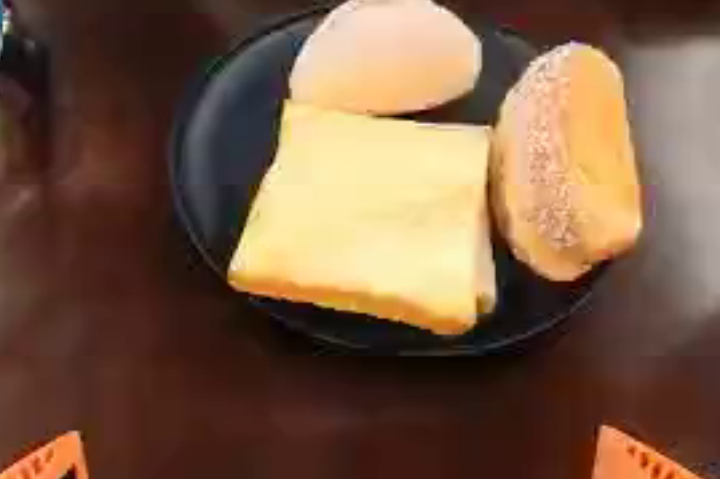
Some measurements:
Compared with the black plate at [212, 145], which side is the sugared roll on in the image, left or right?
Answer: Right
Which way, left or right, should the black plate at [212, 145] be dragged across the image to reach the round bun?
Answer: Right
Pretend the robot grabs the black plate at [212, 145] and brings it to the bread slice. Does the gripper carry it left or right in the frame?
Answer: Right
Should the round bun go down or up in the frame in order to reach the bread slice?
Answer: Down
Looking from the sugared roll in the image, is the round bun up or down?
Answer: Up
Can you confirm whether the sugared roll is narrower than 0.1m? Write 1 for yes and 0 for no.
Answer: 1
